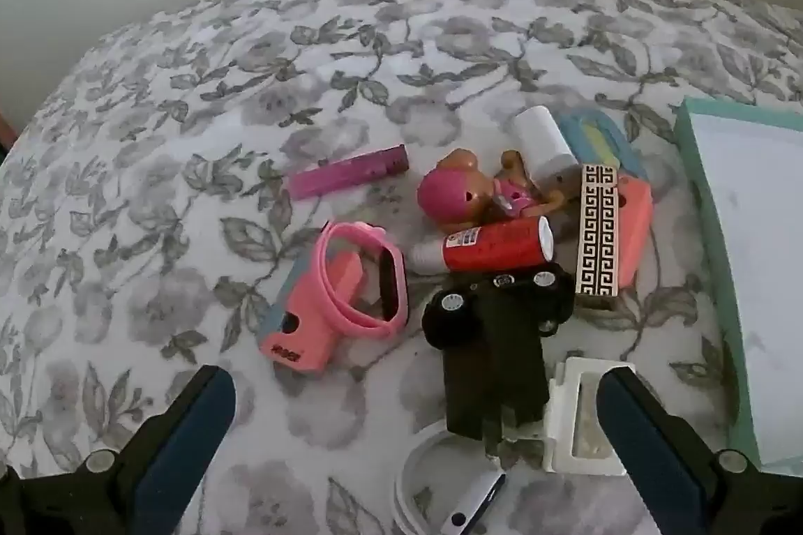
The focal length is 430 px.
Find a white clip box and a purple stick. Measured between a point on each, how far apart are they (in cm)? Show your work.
White clip box: pixel (578, 416), depth ≈ 16.2 cm
Purple stick: pixel (348, 171), depth ≈ 27.5 cm
Gap across the image ≈ 16.5 cm
Depth gap = 27.5 - 16.2 = 11.3 cm
Straight-line distance = √(gap across the image² + depth gap²) = √(16.5² + 11.3²) = 20.0 cm
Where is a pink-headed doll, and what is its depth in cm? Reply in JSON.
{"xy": [471, 187], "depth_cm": 22.3}
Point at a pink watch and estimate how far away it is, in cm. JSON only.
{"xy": [358, 280], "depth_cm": 22.6}
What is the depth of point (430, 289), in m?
0.232
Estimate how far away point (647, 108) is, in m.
0.274
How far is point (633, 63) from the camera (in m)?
0.298
